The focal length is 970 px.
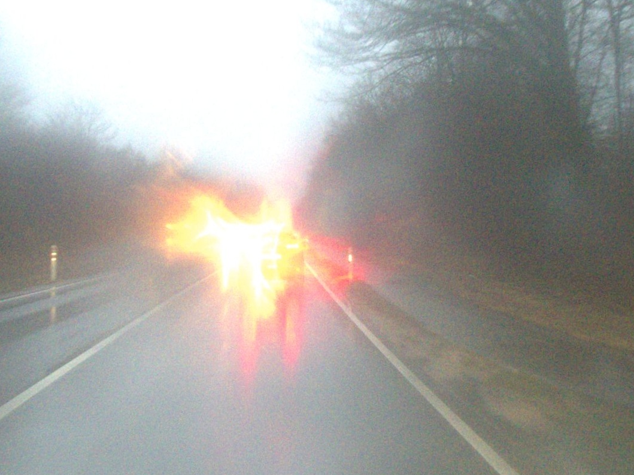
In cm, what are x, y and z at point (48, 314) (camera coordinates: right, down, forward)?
(-829, 228, 2960)

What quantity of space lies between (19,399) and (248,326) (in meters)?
16.0

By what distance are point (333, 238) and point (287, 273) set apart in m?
5.31

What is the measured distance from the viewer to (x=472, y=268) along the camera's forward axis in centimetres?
4455

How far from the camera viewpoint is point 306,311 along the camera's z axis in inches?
966

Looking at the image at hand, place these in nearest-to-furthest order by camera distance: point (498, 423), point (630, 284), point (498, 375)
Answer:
1. point (498, 423)
2. point (498, 375)
3. point (630, 284)

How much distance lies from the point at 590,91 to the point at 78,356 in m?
12.2

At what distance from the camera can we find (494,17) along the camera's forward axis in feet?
97.6

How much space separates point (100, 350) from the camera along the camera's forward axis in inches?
495

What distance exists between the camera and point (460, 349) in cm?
1290

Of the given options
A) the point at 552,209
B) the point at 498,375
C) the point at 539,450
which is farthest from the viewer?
the point at 552,209

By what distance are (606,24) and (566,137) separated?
424 inches

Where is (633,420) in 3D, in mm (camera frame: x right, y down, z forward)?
(2557, 1409, 7943)

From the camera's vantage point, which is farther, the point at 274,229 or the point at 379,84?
the point at 379,84

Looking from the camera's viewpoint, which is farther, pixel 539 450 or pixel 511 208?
pixel 511 208

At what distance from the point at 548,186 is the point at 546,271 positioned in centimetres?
460

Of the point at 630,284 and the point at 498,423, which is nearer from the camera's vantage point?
the point at 498,423

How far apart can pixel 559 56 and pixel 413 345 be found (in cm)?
1877

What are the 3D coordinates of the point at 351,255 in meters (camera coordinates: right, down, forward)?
(1.07, 0.52, 29.71)

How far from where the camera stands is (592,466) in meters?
6.71

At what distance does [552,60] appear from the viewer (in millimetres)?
30492

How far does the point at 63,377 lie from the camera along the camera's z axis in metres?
10.0

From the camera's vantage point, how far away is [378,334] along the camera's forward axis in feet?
47.4
